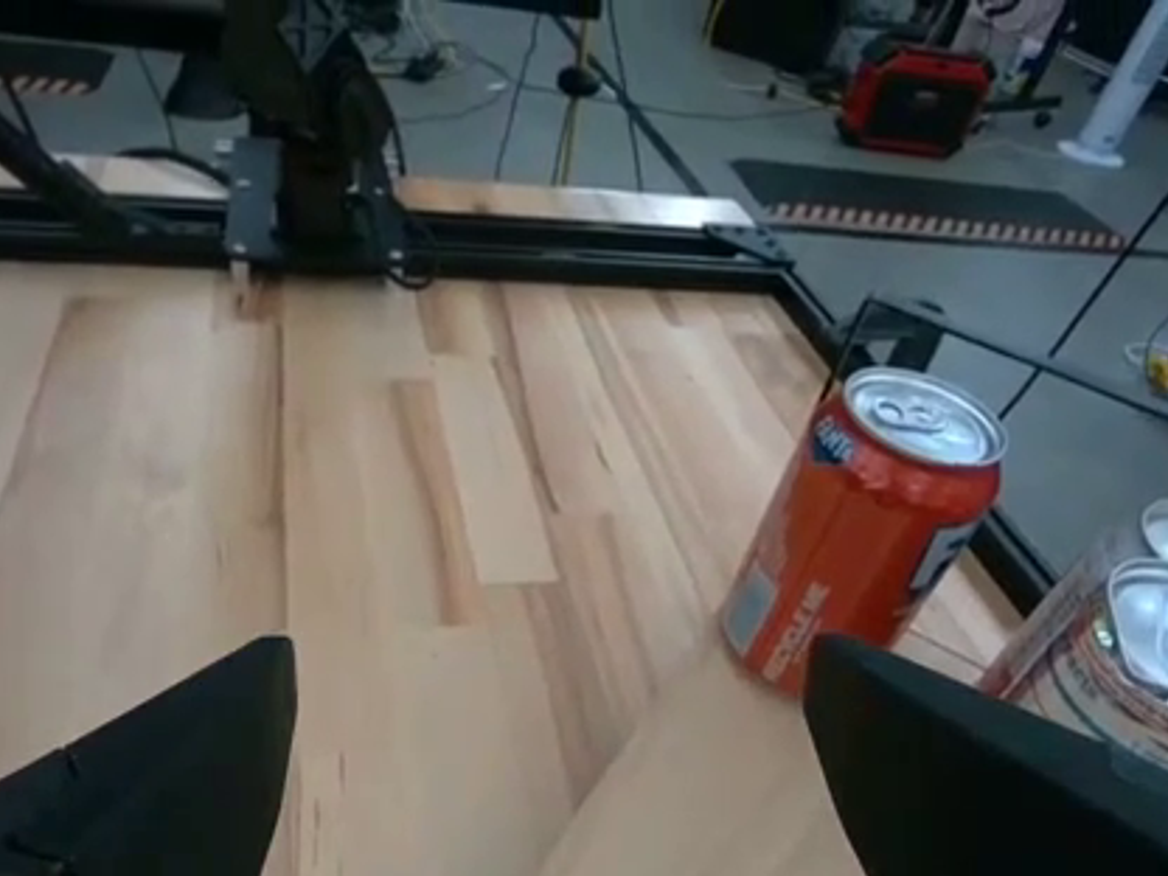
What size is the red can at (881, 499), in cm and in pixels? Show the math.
Physical size: about 12.8 cm
Endpoints: (786, 691), (940, 382)
Apparent size = sqrt((940 - 786)^2 + (691 - 382)^2) = 345 px
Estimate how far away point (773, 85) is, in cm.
425.2
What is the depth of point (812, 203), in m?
3.20
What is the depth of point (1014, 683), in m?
0.26
